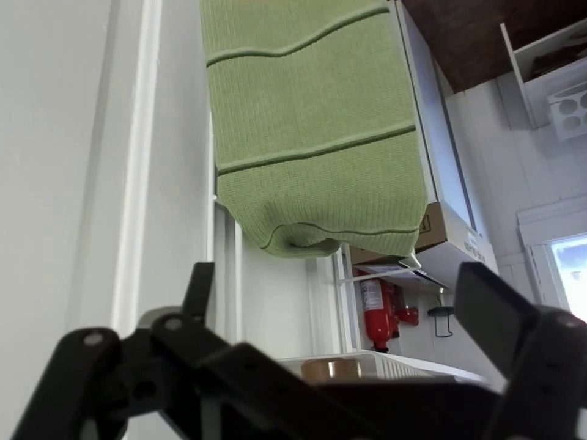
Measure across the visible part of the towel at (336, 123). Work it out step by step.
Physical span ≈ 15.3 cm
Edges: (214, 135), (414, 117)
Span in the image = √((414 - 214)² + (135 - 117)²) = 201 px
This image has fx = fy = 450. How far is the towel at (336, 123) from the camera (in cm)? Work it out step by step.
Depth = focal length · physical span / span in the image = 450 · 15.3 / 201 = 34.3 cm
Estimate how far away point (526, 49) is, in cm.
168.3
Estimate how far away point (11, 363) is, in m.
0.217
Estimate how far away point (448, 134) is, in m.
1.625
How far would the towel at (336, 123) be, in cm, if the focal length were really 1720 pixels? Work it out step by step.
Depth = focal length · physical span / span in the image = 1720 · 15.3 / 201 = 130.9 cm
